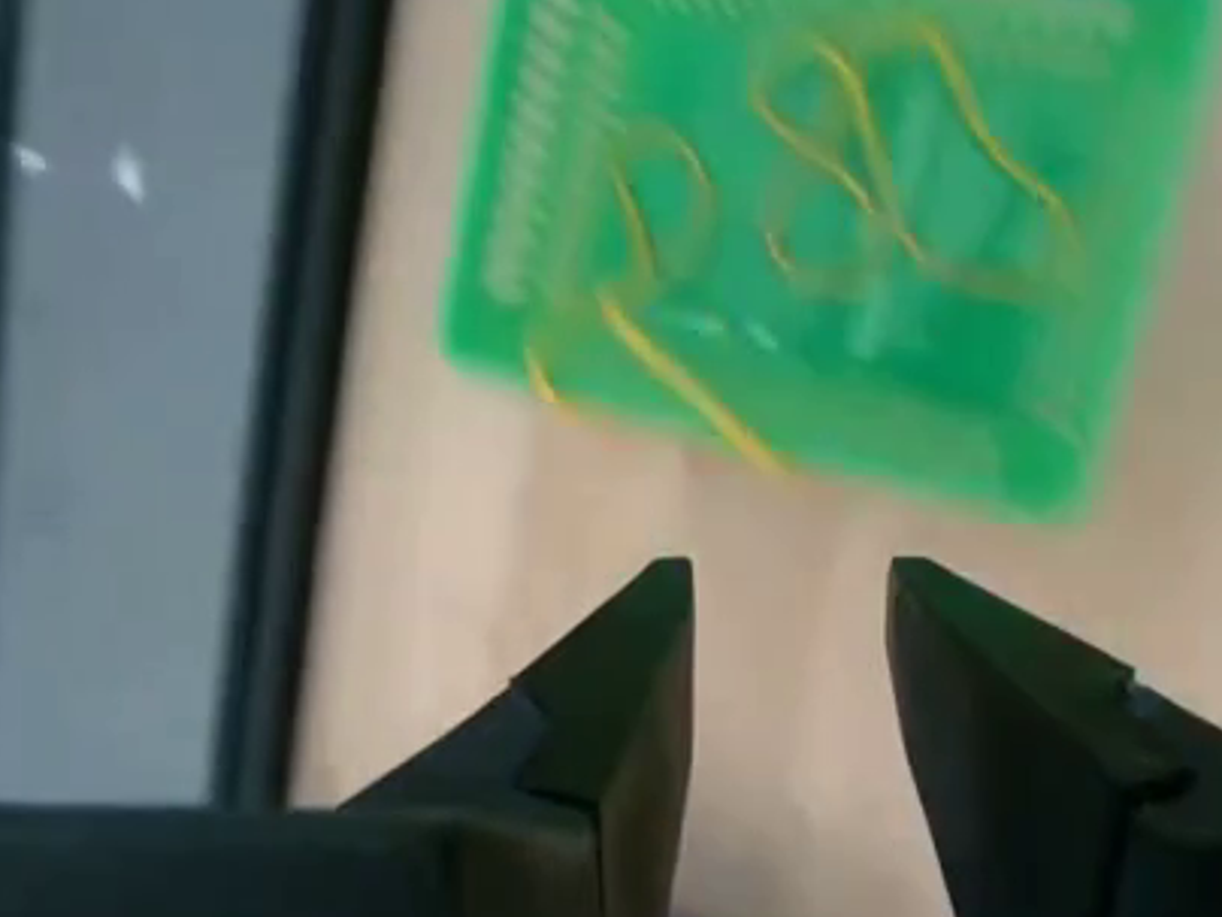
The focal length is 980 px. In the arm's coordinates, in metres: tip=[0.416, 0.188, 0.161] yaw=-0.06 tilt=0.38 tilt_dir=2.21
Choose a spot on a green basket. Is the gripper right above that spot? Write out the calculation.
Green basket: at (842, 119)
Going straight down, the gripper lands at: (896, 484)
Gap right in the picture ~ -0.014 m
Gap up in the picture ~ 0.095 m
Picture right, in the arm's axes = (cos(yaw), sin(yaw)) = (cos(-0.06), sin(-0.06)) = (0.998, -0.060)
Picture up, in the arm's axes = (-sin(yaw), cos(yaw)) = (0.060, 0.998)
Move = gap right * picture right + gap up * picture up = -0.014 * (0.998, -0.060) + 0.095 * (0.060, 0.998) = (-0.008, 0.096) m
Target = tip + move = (0.416, 0.188) + (-0.008, 0.096) = (0.408, 0.284) m
Distance to move = sqrt((-0.008)**2 + 0.096**2) = 0.096 m
Lined up (within 0.02 m)? 0.096 >= 0.02, so no
